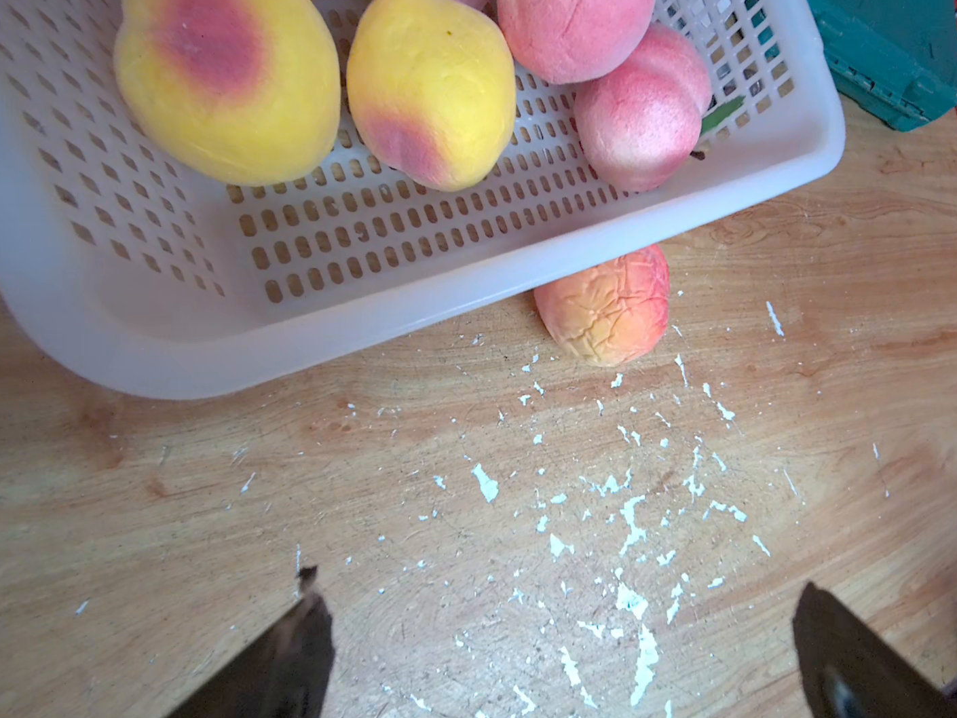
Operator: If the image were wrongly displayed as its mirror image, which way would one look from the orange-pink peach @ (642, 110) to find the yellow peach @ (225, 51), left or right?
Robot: right
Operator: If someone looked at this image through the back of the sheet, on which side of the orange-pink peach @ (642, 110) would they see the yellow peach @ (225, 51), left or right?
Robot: right
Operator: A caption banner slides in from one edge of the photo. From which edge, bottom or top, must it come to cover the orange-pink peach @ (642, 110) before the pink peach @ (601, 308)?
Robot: top
